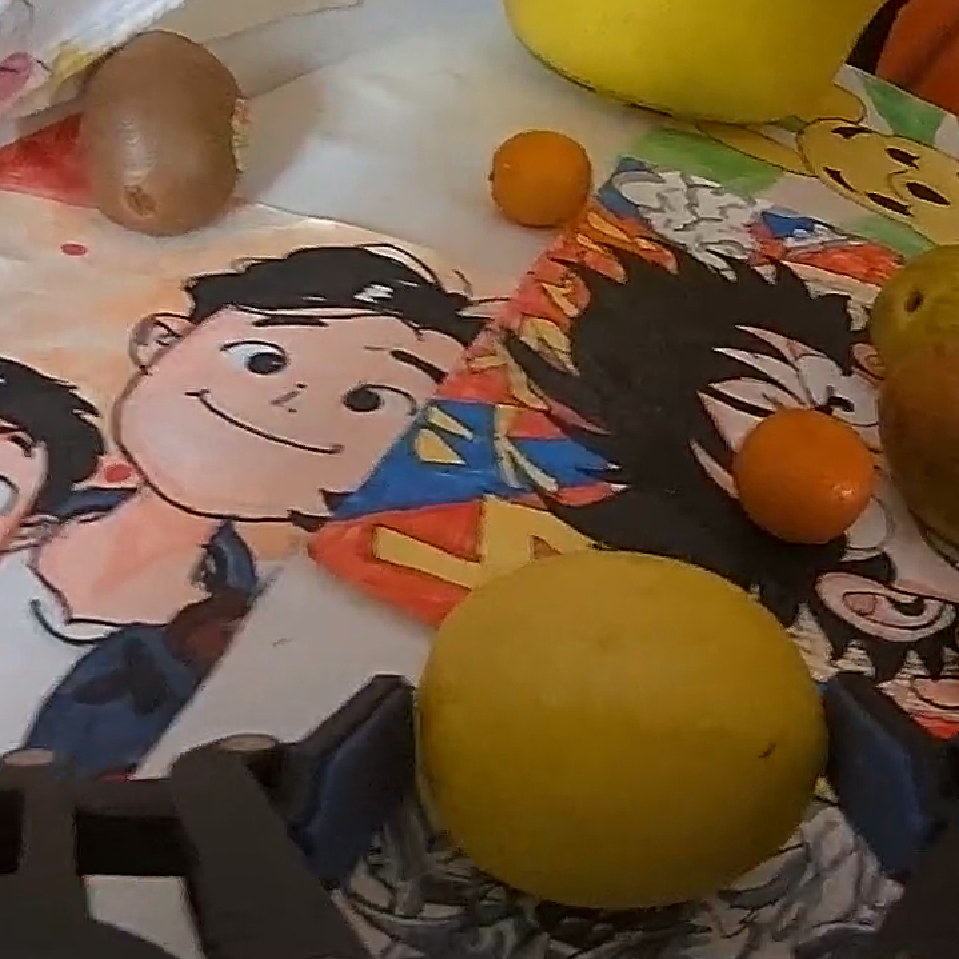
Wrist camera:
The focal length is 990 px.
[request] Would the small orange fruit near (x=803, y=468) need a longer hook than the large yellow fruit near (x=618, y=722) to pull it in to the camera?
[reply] yes
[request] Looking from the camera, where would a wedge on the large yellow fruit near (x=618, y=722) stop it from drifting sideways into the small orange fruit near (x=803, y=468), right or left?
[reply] right
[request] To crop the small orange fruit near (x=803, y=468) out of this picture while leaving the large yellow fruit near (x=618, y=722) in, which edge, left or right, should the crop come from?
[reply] right
